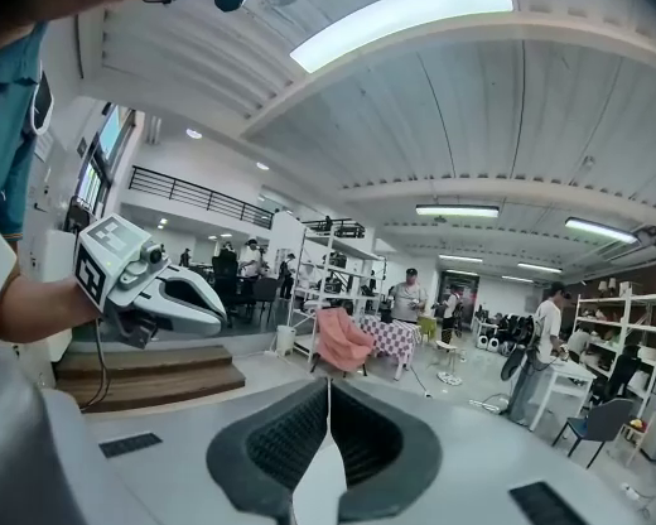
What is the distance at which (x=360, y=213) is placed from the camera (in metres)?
4.344

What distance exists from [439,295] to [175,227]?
449.52 inches

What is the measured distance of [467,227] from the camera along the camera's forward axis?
378.1cm

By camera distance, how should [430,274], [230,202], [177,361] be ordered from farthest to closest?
[230,202], [430,274], [177,361]

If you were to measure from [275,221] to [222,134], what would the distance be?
7.171 metres

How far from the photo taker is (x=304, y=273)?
588.8 centimetres

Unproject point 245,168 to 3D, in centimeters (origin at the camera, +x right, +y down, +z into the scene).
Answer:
(-348.7, -405.6, 743.3)

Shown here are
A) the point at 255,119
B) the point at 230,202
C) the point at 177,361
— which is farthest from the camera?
the point at 230,202

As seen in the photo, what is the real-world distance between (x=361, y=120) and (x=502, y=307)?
6948 mm

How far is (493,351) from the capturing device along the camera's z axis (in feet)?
14.181

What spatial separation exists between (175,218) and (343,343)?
8.155 meters

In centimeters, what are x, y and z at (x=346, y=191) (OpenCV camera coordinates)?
(34.0, -134.3, 349.1)

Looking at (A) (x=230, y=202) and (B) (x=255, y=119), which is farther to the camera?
(A) (x=230, y=202)

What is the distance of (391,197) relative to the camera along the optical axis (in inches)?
118.62

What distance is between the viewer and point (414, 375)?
103.58 inches

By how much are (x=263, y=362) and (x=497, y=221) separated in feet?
16.205

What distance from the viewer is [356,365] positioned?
2151mm

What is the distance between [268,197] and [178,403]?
9.477 m

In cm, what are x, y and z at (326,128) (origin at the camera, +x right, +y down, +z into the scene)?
(-2.4, -162.0, 207.0)

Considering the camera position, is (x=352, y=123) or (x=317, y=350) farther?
(x=317, y=350)

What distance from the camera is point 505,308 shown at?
484.0 centimetres

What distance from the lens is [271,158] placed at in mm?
2508
